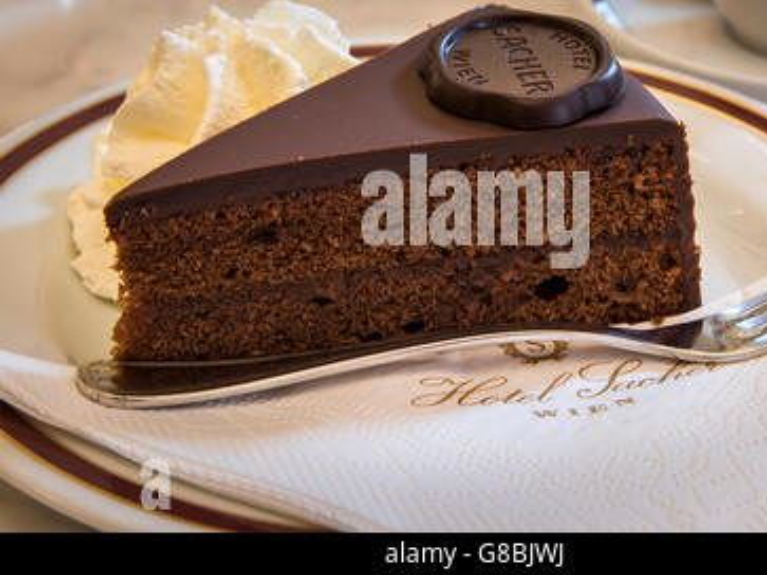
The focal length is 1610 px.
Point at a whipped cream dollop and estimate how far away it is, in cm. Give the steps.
Pixel: (197, 106)
Edge pixels: (70, 220), (311, 7)
Size in the image = √((311 − 70)² + (220 − 7)²) = 322 px
True size ≈ 7.1 cm
Depth = focal length × true size ÷ size in the image = 1610 × 7.1 ÷ 322 = 35.5 cm
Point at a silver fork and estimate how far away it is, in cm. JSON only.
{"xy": [672, 343], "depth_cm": 32.3}
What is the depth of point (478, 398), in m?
0.309
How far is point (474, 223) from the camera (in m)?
0.338
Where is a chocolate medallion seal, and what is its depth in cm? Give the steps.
Pixel: (522, 70)
Edge pixels: (421, 66), (622, 75)
Size in the image = √((622 − 421)² + (75 − 66)²) = 201 px
True size ≈ 4.2 cm
Depth = focal length × true size ÷ size in the image = 1610 × 4.2 ÷ 201 = 33.6 cm
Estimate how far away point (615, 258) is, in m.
0.345
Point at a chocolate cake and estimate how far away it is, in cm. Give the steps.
Pixel: (398, 277)
Edge pixels: (119, 265), (685, 146)
Size in the image = √((685 − 119)² + (265 − 146)²) = 578 px
True size ≈ 12.0 cm
Depth = focal length × true size ÷ size in the image = 1610 × 12.0 ÷ 578 = 33.4 cm
